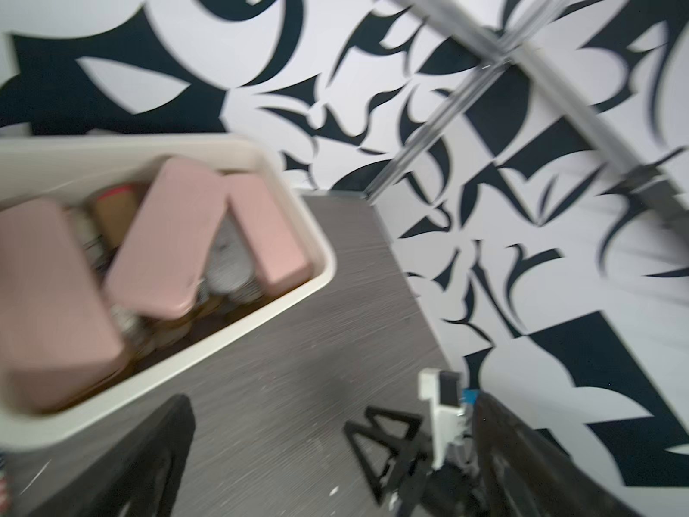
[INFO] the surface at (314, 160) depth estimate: 66.7 cm
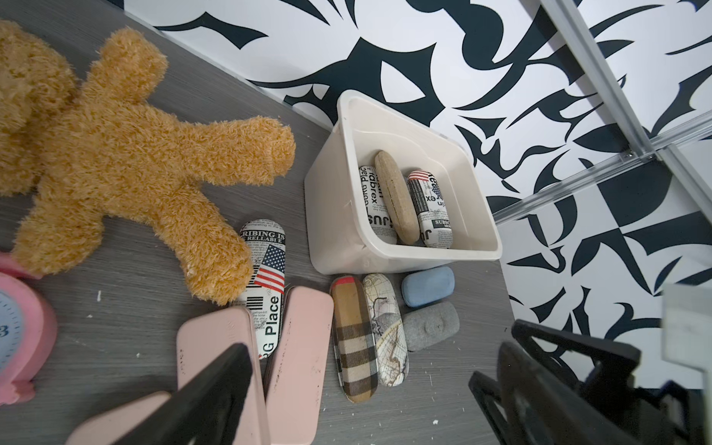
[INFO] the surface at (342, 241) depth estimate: 32.0 cm
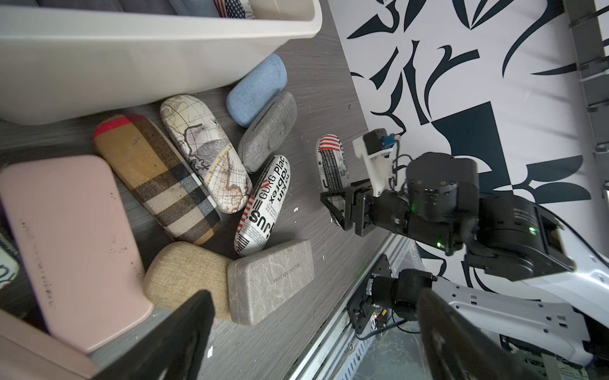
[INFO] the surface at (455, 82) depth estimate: 56.9 cm
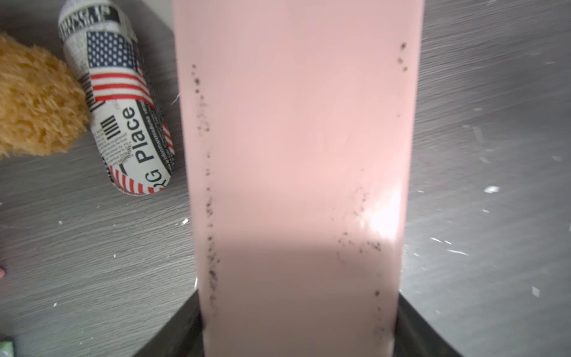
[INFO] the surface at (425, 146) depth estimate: 20.9 cm
